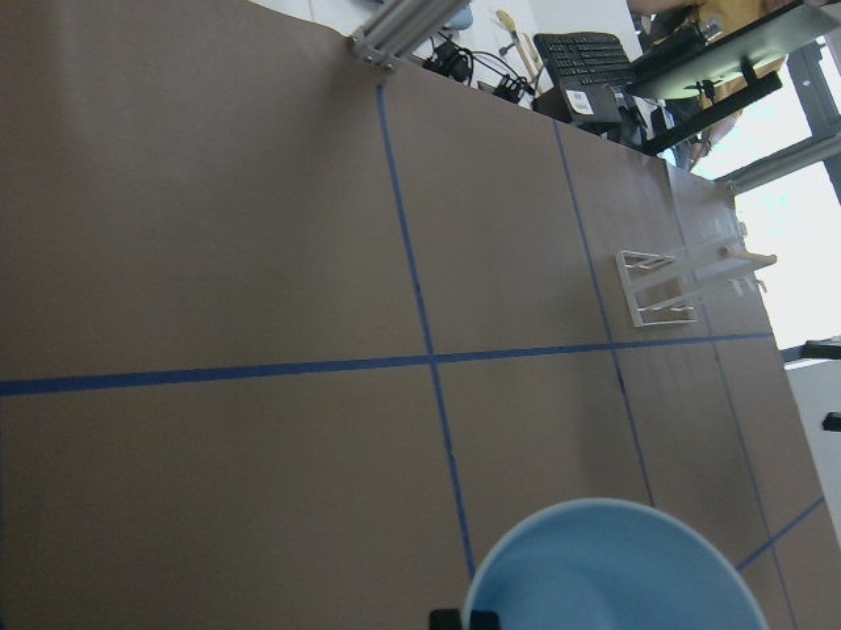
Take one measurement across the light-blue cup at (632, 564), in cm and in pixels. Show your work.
True span ≈ 9.2 cm
Endpoints: (481, 564), (729, 564)
Span in pixels = 729 - 481 = 248 px
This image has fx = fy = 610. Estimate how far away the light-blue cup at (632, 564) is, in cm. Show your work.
Depth = focal length × true span / span in pixels = 610 × 9.2 / 248 = 22.6 cm
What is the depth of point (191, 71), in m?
0.566
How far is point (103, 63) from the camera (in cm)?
50.9
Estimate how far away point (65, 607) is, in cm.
38.3
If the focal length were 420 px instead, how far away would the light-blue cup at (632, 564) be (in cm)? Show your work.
Depth = focal length × true span / span in pixels = 420 × 9.2 / 248 = 15.6 cm
